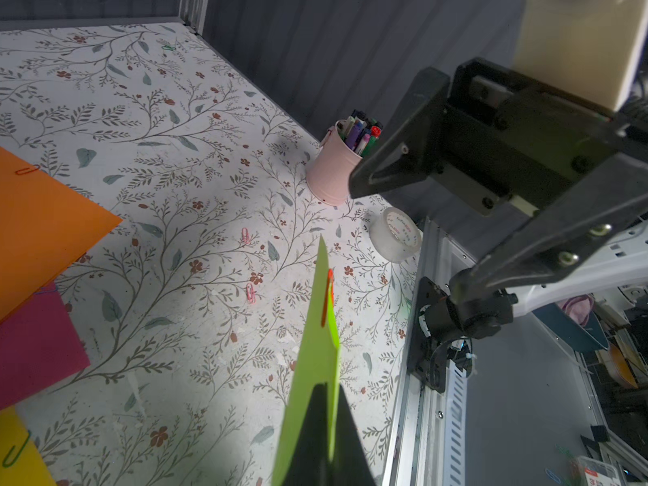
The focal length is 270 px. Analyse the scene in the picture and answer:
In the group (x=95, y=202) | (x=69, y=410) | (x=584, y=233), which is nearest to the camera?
(x=584, y=233)

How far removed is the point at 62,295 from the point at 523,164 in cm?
38.1

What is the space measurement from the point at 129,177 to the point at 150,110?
13.9 centimetres

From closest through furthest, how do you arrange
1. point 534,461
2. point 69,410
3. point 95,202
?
point 69,410, point 95,202, point 534,461

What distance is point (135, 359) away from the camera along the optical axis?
259 millimetres

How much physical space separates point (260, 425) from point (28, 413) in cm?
18.4

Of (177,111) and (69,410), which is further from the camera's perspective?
(177,111)

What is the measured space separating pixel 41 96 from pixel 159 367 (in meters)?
0.358

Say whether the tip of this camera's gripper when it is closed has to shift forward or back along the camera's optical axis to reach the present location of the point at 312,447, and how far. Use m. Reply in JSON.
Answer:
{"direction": "back", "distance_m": 0.028}

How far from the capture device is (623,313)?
1.005m

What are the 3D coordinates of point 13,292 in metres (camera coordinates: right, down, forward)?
(-0.272, 0.040, 0.240)

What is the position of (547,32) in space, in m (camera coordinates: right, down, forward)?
(0.100, -0.089, 0.121)

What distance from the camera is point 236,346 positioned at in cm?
31.1

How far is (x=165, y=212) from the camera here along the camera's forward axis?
0.351 m

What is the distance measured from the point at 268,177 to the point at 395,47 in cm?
35.5

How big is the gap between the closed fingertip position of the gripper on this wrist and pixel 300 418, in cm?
4.1

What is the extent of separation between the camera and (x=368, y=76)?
0.585 metres

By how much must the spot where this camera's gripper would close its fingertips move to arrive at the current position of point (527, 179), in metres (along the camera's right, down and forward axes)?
(0.115, -0.084, 0.059)

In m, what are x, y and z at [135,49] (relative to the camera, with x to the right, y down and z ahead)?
(-0.329, -0.316, 0.476)

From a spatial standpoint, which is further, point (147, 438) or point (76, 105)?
point (76, 105)

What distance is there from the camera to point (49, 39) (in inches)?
15.57

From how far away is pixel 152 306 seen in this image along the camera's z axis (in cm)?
29.0

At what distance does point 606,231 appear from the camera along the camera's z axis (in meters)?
0.116

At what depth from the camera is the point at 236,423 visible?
0.273m

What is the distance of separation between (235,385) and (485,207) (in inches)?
11.09

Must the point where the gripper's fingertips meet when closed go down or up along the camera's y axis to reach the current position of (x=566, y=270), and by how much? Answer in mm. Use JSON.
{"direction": "up", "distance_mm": 37}

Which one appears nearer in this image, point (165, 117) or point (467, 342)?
point (165, 117)
